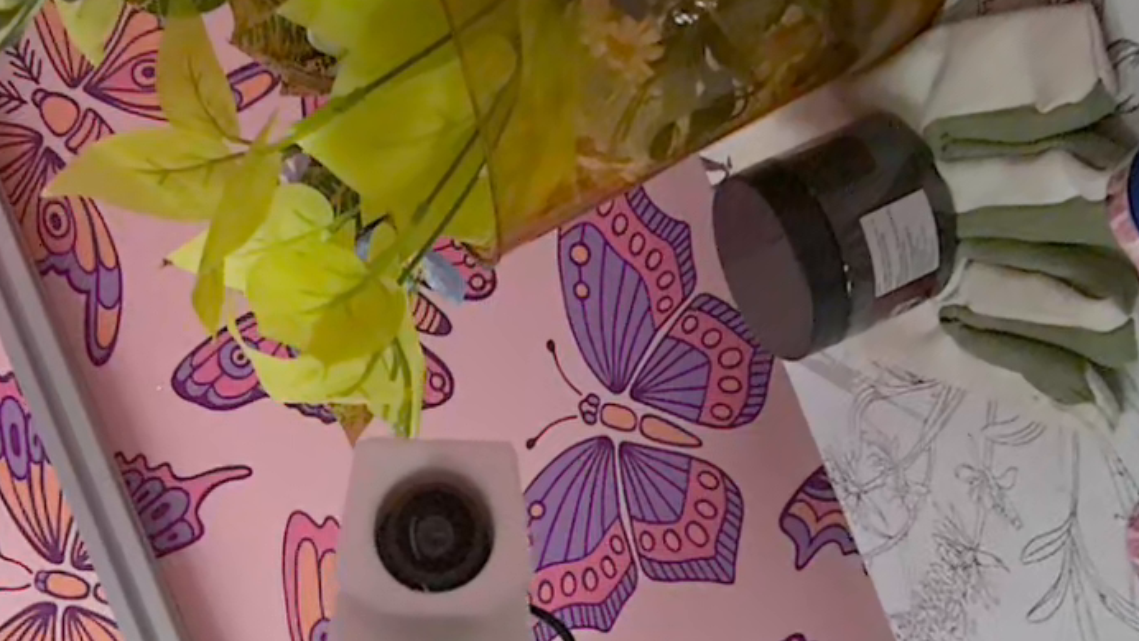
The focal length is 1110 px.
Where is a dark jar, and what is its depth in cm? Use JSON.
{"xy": [828, 218], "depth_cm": 38.3}
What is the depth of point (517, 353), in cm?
69.4
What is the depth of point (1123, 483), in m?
0.38
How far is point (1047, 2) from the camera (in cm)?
32.2
